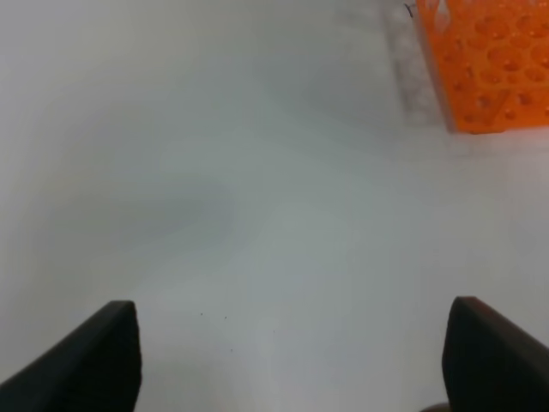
I need the approach-axis distance from the fingertips to the rack at 494,61. Answer in cm.

Approximately 32.6 cm.

Teleop question: on the wrist feed, do I drive up or down to aim at the rack at 494,61?

Up.

is the rack at 494,61 more right than the gripper fingers

Yes.

